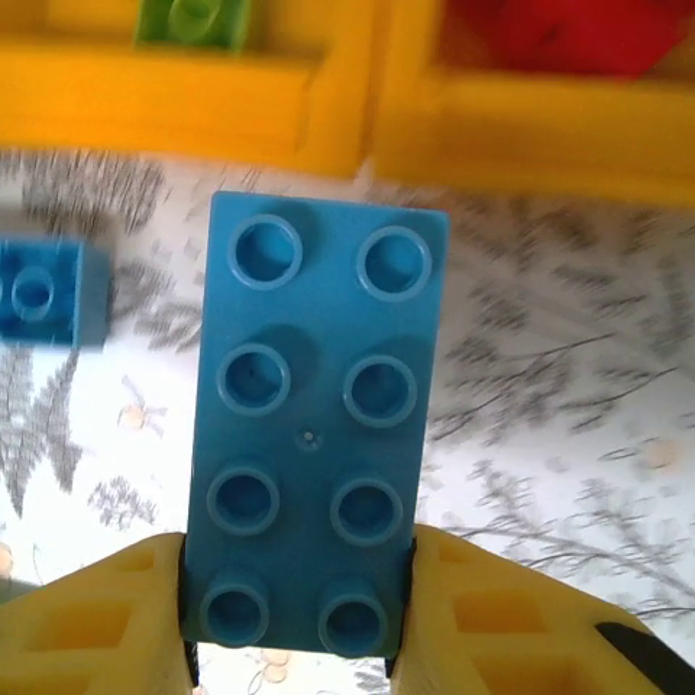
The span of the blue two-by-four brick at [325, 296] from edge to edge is 3 cm.
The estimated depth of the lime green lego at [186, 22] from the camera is 16 cm.
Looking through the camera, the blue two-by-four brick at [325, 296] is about 7 cm away.
